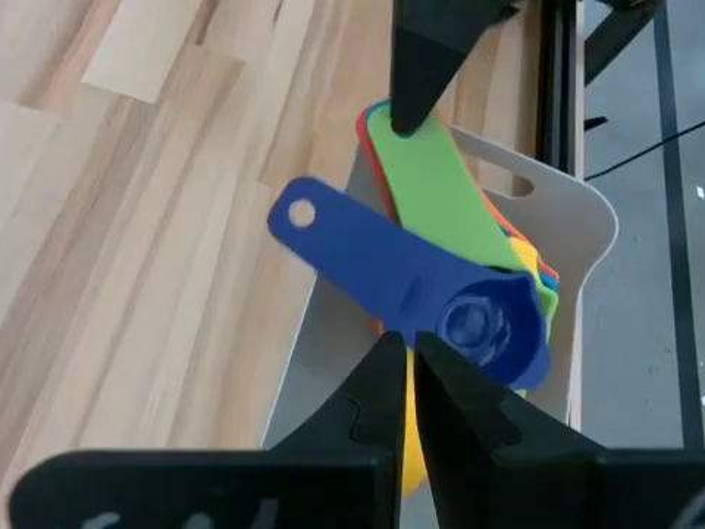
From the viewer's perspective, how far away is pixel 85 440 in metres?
0.23

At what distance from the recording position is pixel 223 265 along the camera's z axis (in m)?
0.28

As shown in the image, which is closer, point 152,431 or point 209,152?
point 152,431

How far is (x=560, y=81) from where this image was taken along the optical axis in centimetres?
36.6

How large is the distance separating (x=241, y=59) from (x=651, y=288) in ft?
4.74

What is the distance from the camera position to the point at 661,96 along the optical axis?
5.417 feet

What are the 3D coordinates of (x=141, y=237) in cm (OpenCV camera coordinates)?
(-11.7, -1.5, 26.8)

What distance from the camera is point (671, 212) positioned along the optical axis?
1.50 metres

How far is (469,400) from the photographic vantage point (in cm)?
7.1

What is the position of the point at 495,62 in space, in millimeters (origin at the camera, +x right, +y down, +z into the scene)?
(119, -167, 390)

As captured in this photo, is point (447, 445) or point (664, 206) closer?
point (447, 445)

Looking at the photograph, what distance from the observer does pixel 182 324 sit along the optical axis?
0.855 ft

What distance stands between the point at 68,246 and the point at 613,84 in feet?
5.96

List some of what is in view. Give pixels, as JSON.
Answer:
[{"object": "blue cup", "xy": [407, 288]}, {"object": "green handle", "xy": [448, 185]}, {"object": "basket", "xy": [547, 221]}]

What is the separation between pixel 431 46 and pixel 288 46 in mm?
188

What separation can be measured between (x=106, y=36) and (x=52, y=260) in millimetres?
148

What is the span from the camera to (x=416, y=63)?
18.4 cm

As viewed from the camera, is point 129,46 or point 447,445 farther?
point 129,46
